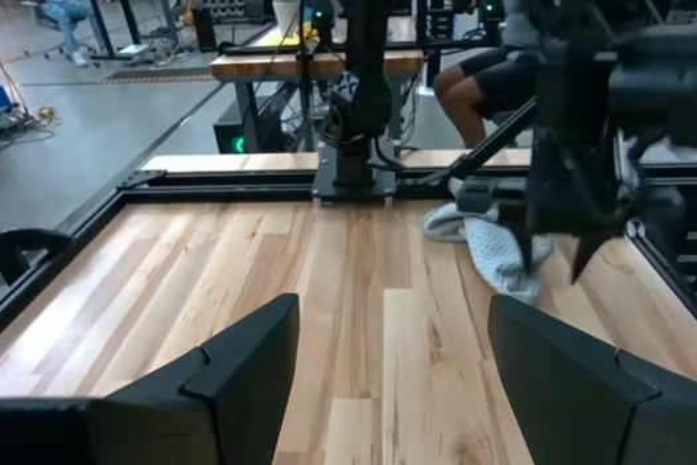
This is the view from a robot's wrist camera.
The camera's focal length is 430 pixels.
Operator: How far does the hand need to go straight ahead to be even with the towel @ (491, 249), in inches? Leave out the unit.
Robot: 14.4
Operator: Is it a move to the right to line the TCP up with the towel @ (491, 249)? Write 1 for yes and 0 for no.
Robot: 1
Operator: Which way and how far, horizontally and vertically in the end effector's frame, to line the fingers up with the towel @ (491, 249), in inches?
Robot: right by 5.4 and down by 4.8
